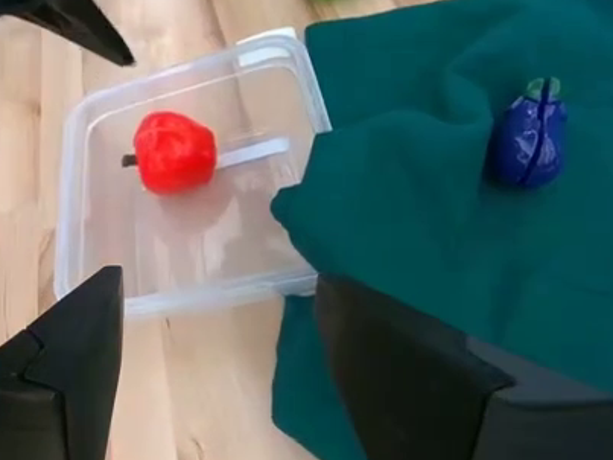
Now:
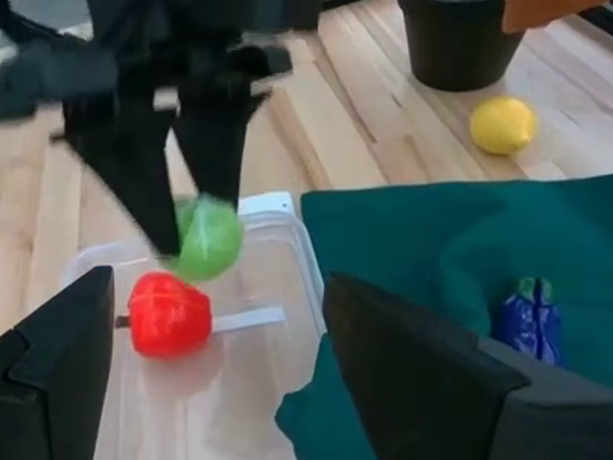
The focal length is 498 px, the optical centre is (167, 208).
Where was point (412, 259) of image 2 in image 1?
[418, 78]
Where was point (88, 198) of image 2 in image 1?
[89, 56]
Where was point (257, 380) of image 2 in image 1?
[263, 205]
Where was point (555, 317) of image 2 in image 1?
[561, 114]
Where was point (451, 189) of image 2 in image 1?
[463, 2]
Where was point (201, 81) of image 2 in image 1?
out of view
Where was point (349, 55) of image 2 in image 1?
out of view
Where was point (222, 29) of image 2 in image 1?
out of view
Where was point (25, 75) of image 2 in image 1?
moved
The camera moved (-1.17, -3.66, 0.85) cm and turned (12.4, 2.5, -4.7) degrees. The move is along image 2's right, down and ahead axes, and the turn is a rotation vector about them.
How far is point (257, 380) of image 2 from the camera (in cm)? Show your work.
Same point in image 1: (263, 205)
Lens distortion: small
Without the rotation = (263, 205) rotated by (-12.4, -2.5, 4.7) degrees = (238, 321)
Parallax in y = 321 - 380 = -59 px
Pixels from centre = 321 - 208 = 113 px
Depth = (focal length · move down - pixels from centre · move ahead) / parallax = (498 · (-3.66) - 113 · 0.85) / (-59) = (-1822.68 - 96.05) / (-59) = -1918.73 / (-59) = 32.5 cm
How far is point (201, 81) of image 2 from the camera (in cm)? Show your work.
Same point in image 1: out of view, so can't triangulate
Depth ≈ 25.7 cm
